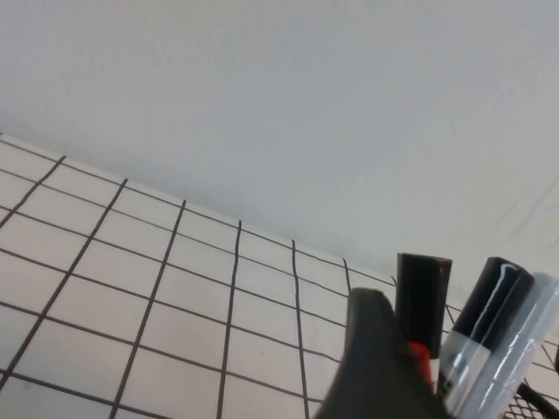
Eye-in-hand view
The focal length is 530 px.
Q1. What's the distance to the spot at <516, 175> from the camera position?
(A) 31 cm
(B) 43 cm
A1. B

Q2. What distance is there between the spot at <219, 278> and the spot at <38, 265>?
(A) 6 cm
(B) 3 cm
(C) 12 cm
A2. C

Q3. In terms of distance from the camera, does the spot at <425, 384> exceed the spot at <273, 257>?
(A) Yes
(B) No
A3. B

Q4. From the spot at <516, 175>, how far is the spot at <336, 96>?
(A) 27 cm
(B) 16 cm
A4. B

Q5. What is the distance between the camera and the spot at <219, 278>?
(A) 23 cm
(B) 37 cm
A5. B

